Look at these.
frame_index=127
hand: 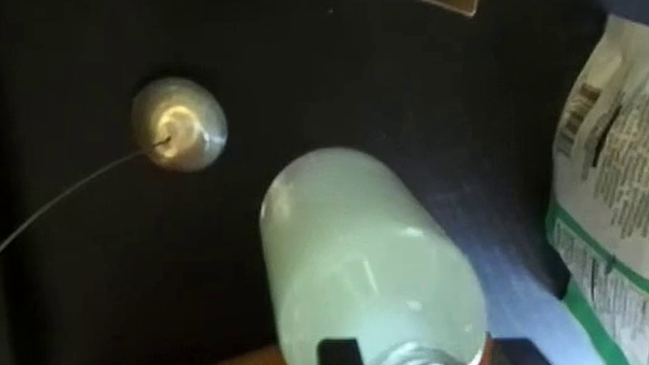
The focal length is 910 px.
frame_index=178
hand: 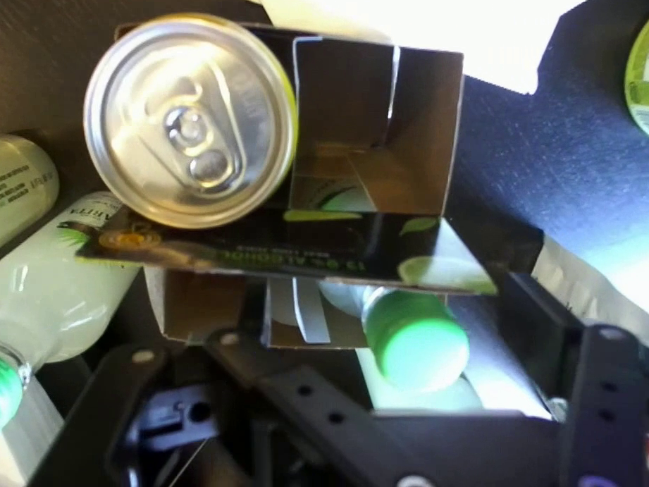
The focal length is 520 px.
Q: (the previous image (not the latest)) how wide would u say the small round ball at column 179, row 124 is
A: Around 3.8 cm
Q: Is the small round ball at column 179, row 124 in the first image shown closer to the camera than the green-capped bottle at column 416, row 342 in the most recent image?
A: No
